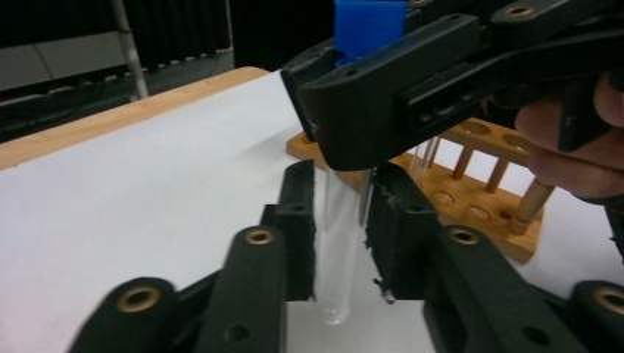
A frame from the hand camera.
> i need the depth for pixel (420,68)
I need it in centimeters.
7.3 centimetres
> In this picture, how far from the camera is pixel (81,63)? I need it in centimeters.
143.9 centimetres
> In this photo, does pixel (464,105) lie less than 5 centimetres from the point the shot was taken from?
No
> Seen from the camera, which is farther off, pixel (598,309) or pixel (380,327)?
Pixel (380,327)
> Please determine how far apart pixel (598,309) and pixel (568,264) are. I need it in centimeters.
25.3 centimetres
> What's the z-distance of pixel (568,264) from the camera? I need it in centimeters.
25.0 centimetres
